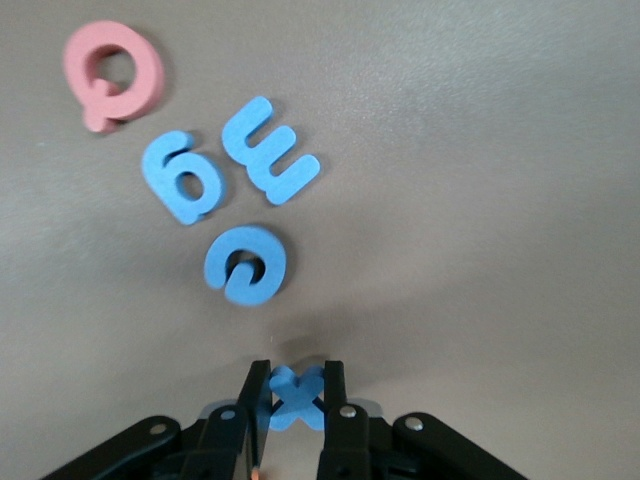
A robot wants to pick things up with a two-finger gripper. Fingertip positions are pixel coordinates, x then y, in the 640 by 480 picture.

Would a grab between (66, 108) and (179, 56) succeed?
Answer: Yes

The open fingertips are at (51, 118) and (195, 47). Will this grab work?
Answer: Yes

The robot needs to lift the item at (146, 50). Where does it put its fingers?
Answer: [[91, 159], [147, 2]]

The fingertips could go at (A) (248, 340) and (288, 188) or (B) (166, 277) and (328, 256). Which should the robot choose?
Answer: B

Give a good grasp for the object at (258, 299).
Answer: [[185, 257], [307, 268]]

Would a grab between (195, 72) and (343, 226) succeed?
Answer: Yes

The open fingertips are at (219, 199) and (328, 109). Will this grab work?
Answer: No

